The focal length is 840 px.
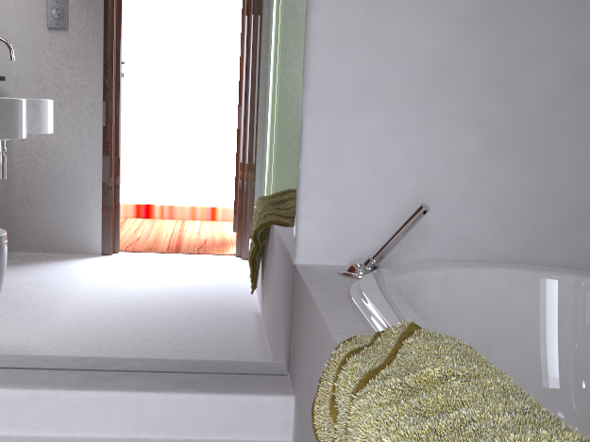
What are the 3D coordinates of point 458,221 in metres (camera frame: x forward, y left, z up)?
(2.37, -0.46, 0.00)

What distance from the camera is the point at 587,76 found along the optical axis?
235 cm

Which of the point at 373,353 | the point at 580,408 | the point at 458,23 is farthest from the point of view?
the point at 458,23

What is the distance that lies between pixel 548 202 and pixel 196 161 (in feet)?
3.25

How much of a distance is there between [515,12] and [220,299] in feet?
3.65

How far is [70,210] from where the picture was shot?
224 centimetres

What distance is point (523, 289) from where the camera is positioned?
2.25m

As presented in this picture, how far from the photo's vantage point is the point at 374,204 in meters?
2.34

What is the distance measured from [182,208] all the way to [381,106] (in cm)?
61

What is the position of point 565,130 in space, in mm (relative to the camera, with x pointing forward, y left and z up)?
(2369, -746, 248)

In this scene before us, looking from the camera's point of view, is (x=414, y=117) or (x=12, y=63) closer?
(x=12, y=63)

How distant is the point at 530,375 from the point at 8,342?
1.41m

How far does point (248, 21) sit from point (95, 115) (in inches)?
18.6

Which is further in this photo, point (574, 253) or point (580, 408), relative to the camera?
point (574, 253)

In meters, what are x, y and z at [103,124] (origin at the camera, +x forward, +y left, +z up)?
(2.22, 0.51, 0.26)

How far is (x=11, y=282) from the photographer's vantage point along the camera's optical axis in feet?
7.38

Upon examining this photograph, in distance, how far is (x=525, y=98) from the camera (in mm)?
2344

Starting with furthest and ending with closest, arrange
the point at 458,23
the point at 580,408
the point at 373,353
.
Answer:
the point at 458,23 > the point at 580,408 > the point at 373,353

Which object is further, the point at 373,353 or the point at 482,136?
the point at 482,136

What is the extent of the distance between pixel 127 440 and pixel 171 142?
80 centimetres

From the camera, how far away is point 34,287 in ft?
7.41

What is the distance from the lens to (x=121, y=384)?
222 cm

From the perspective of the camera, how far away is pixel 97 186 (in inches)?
88.1
